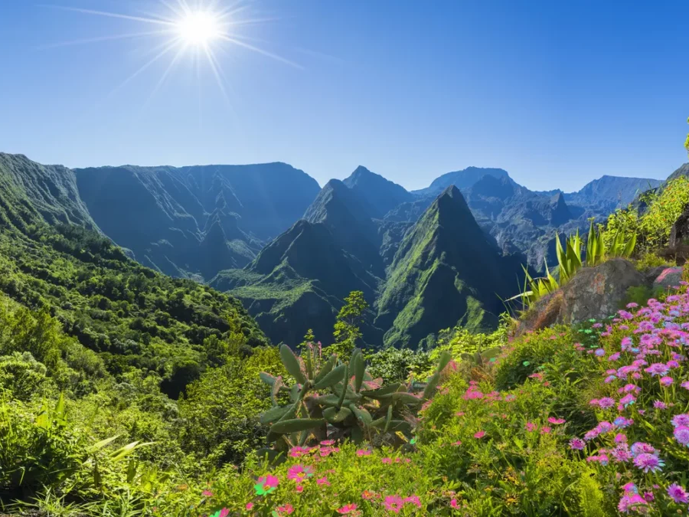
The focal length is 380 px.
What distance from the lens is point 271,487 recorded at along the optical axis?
7.18ft

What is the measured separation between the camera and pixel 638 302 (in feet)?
15.9

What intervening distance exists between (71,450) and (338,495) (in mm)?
2041

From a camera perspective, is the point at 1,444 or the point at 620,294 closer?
the point at 1,444

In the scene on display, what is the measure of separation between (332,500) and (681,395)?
7.68 feet

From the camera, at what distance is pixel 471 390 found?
3852mm

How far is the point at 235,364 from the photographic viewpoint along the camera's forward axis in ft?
67.3

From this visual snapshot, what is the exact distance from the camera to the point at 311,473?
2431 mm

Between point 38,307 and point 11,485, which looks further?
point 38,307

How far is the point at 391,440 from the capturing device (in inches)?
183

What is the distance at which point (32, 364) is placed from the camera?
15.0 m

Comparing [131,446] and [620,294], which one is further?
[620,294]

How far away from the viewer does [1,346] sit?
24551mm

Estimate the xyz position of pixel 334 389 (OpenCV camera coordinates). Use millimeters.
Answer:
(-142, 1742, 5087)

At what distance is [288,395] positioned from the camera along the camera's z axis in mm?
6911

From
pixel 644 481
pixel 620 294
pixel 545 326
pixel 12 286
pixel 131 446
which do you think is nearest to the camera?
pixel 644 481

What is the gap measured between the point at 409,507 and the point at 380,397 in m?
3.17

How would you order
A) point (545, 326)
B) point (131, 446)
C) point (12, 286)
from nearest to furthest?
point (131, 446) < point (545, 326) < point (12, 286)

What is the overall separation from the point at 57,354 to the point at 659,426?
42232mm

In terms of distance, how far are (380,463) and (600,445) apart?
4.74 feet

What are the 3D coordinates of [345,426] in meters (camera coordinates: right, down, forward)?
(0.00, 2.20, 5.03)

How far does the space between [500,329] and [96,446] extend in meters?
7.75

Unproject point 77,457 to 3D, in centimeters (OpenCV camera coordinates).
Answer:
(-200, 149, 273)
